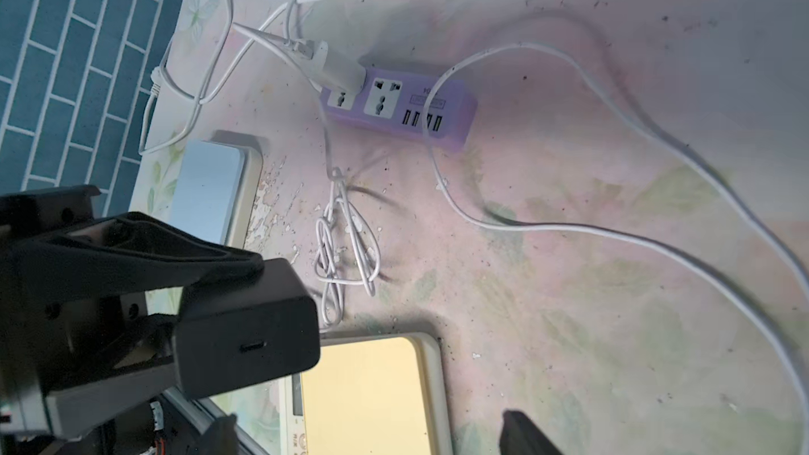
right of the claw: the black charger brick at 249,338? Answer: No.
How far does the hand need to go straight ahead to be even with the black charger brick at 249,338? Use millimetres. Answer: About 33 millimeters.
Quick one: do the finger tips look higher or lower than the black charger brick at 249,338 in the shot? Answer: Lower.
